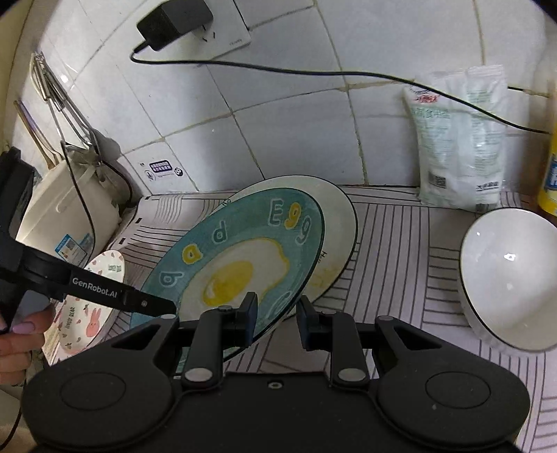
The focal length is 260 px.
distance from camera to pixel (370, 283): 0.207 metres
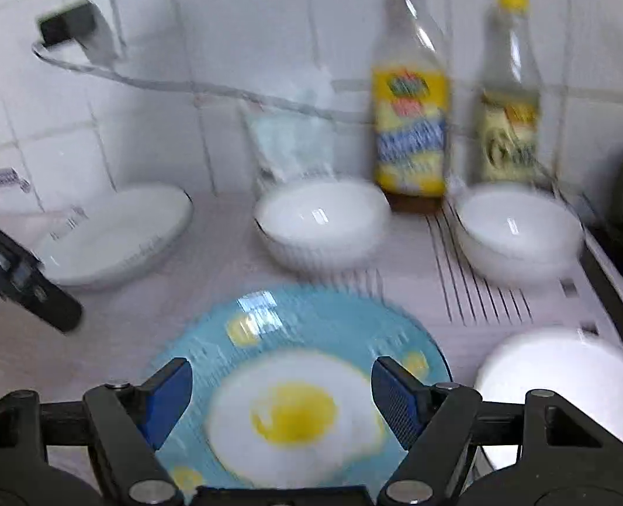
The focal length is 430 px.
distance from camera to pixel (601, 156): 0.419 metres
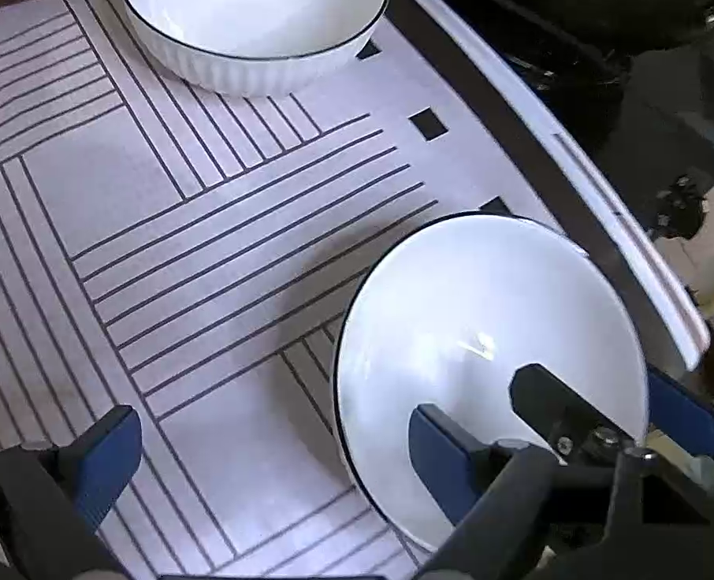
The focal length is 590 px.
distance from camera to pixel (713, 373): 0.987 metres
